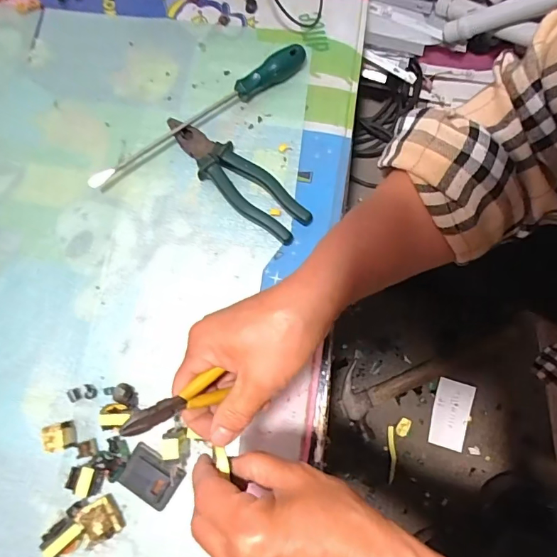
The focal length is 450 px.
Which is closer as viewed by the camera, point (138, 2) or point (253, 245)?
point (253, 245)

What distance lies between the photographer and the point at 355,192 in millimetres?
824

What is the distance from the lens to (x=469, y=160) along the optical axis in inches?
11.05

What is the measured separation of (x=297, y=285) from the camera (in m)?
0.282

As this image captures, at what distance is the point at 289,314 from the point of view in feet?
0.905

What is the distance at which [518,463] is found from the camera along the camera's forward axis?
714 millimetres

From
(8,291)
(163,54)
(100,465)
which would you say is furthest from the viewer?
(163,54)

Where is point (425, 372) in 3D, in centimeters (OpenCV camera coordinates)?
(23.9, 15.3, 73.3)

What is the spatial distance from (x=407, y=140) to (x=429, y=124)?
0.055 feet

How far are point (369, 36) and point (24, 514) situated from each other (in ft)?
2.556

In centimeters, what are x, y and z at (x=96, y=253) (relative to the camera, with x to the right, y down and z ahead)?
(-20.3, -2.7, 50.6)

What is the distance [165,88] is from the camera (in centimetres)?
54.9

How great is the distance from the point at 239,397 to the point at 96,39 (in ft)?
1.687

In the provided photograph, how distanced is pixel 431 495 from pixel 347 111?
0.593 metres

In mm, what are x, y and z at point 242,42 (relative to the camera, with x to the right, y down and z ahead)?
(-45, -294, 565)

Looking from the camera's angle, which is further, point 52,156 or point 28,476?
point 52,156

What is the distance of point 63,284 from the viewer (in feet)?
1.642

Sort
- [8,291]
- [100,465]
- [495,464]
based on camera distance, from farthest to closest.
[495,464] → [8,291] → [100,465]

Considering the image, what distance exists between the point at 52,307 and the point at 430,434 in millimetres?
592

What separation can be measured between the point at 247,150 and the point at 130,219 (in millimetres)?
157

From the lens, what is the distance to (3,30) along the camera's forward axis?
1.884ft

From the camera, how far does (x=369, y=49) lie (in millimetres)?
706

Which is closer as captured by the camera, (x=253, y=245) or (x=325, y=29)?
(x=253, y=245)
